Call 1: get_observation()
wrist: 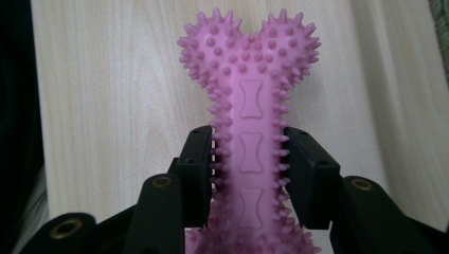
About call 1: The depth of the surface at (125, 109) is 14 centimeters.
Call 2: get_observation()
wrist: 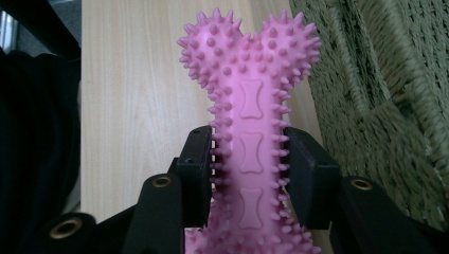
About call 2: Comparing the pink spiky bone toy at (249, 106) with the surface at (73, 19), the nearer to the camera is the pink spiky bone toy at (249, 106).
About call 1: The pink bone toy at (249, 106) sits 7 centimeters from the camera.
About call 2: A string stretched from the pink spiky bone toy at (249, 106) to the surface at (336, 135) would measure 13 centimeters.
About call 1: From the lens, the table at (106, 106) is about 14 centimeters away.
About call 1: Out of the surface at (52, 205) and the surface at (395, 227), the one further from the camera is the surface at (52, 205).
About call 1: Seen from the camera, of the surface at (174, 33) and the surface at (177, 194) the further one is the surface at (174, 33).
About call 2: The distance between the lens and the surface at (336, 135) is 18 centimeters.
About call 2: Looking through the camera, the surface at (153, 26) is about 26 centimeters away.
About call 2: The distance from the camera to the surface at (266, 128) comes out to 8 centimeters.
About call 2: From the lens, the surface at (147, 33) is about 26 centimeters away.
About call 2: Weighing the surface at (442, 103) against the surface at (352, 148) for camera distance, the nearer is the surface at (352, 148).
